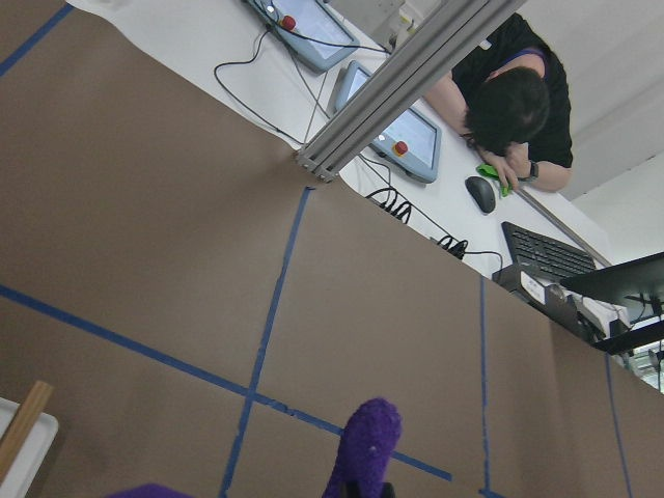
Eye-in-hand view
Q1. What is the Euclidean distance between the surface at column 371, row 50 and the surface at column 417, row 246 in metres?
A1. 0.552

Q2. Straight-line distance, the surface at column 38, row 352 to the surface at column 12, row 336 in metres?
A2. 0.026

Q3. What's the camera depth reading for the surface at column 398, row 348 in metres?
A3. 0.644

Q4. The surface at column 435, row 60 and the surface at column 371, row 50: which of them is farther from the lens?
A4. surface at column 371, row 50

Q5. Depth-wise, the surface at column 417, row 246 or the surface at column 12, row 336: which comes first?
A5. surface at column 12, row 336

Q6. The surface at column 38, row 352 and the surface at column 540, row 256: which is further from the camera?
A6. surface at column 540, row 256

